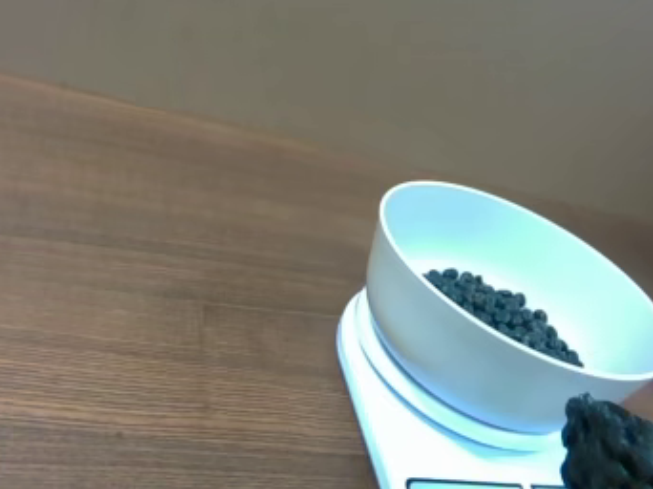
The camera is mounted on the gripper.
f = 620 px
1. Measured side to side, is the bowl at (x=451, y=226) larger than 200 millimetres? Return JSON.
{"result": false}
